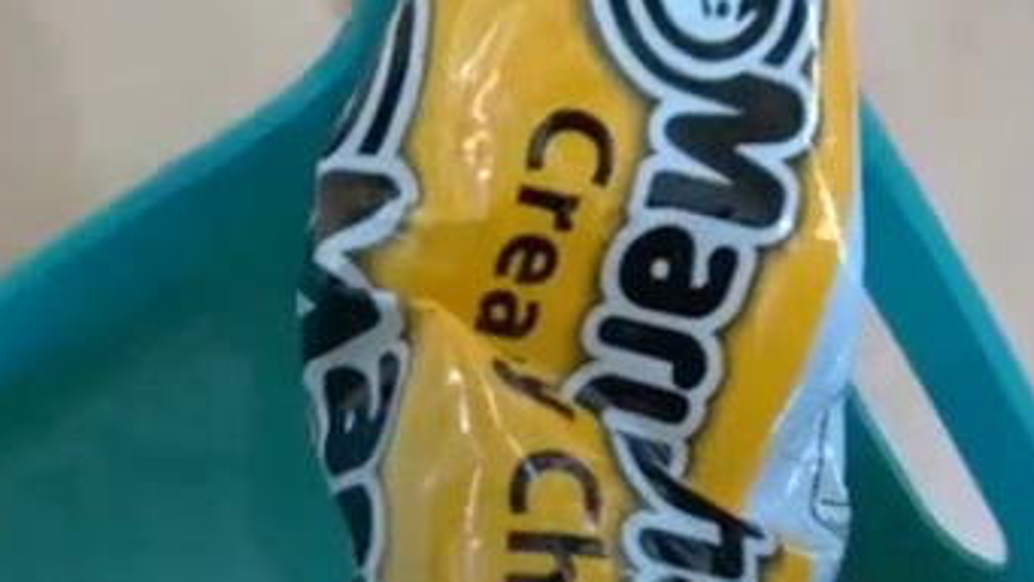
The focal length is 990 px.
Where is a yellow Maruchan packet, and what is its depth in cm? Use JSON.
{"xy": [580, 295], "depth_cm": 7.2}
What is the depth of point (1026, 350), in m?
0.181
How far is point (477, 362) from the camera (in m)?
0.070
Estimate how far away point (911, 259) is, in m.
0.173
